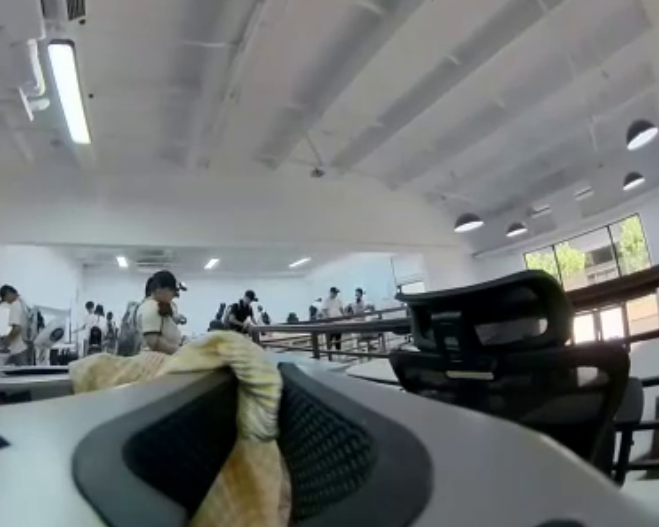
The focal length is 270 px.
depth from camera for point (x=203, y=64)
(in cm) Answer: 210.2 cm
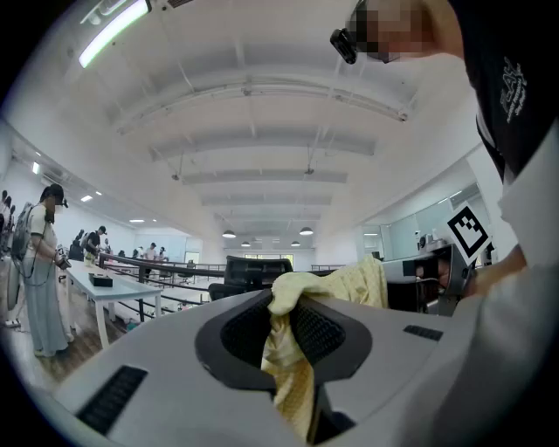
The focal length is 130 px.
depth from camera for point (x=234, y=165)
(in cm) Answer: 370.9 cm
